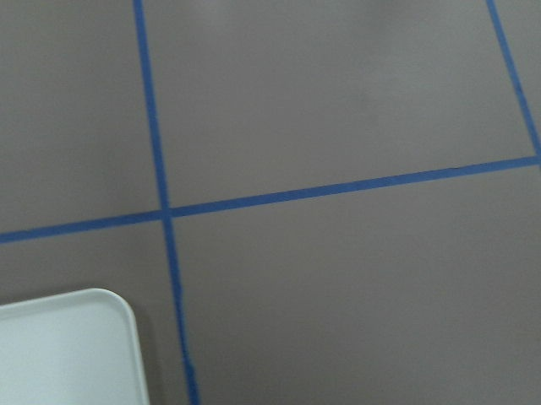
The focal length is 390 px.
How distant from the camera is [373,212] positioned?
39.8 centimetres

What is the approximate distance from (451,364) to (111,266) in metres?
0.34

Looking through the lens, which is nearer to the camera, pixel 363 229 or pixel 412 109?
pixel 363 229

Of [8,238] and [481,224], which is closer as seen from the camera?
[8,238]

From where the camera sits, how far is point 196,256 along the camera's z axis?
0.38 m

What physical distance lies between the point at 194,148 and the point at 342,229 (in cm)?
16.8

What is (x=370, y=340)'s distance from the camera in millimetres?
375

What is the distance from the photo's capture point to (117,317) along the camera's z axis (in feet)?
1.17

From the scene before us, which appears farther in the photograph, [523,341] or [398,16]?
[398,16]

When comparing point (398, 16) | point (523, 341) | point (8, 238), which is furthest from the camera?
point (398, 16)

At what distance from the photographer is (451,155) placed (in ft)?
1.36

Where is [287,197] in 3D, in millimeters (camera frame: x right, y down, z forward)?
(17, -7, 393)

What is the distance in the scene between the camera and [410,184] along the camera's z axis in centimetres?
40.6

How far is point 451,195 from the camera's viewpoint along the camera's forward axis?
1.339 feet

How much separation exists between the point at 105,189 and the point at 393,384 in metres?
0.33

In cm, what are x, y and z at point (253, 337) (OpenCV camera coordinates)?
(-1.7, 12.4, 36.7)

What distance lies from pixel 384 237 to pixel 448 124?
14.5 cm

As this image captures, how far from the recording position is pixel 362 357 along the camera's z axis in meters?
0.37

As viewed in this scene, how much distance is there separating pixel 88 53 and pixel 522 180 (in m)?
0.47

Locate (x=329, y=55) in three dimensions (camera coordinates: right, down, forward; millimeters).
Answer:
(63, -162, 424)

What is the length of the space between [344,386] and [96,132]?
0.34 meters

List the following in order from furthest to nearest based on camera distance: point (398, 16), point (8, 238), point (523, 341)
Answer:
point (398, 16) → point (523, 341) → point (8, 238)

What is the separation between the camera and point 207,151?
1.292ft
